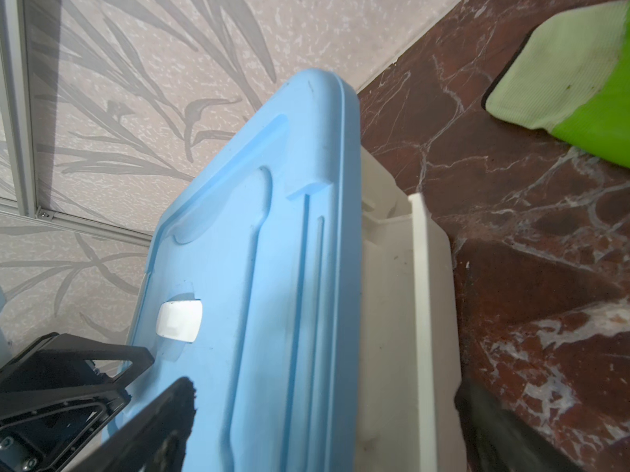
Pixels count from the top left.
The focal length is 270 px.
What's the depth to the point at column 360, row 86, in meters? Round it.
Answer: 0.43
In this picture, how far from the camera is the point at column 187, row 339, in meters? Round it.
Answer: 0.17
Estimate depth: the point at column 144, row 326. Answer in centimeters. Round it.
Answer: 28
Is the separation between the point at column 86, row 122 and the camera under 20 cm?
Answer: nope
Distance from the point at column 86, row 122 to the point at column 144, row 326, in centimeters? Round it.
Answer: 44
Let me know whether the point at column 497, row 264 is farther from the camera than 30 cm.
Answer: nope
